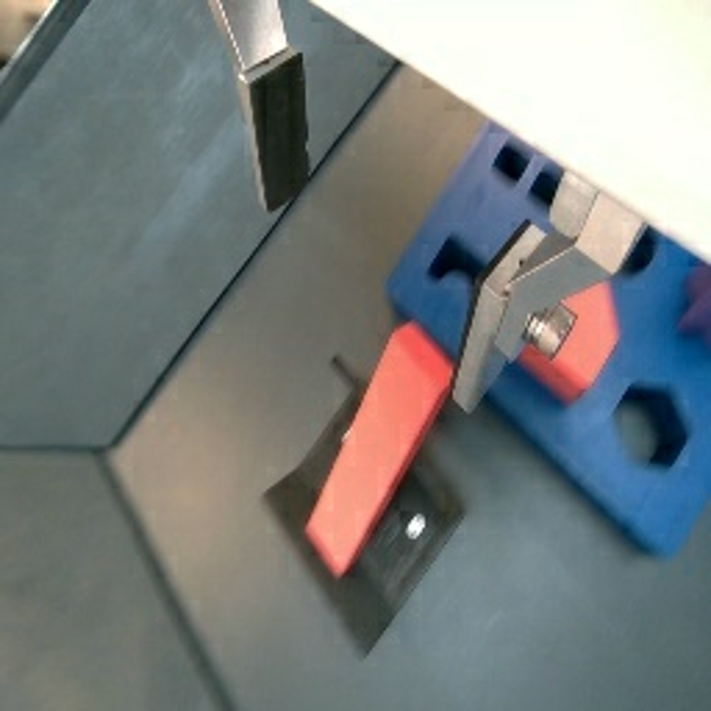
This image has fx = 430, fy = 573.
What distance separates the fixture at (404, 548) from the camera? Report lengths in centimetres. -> 34.0 centimetres
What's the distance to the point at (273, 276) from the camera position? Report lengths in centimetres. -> 42.7 centimetres
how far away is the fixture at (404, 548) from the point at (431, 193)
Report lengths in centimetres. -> 23.6 centimetres
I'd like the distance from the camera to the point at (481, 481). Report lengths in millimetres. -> 340 millimetres
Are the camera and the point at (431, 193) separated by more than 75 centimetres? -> nope
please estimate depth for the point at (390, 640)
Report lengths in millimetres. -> 337 millimetres
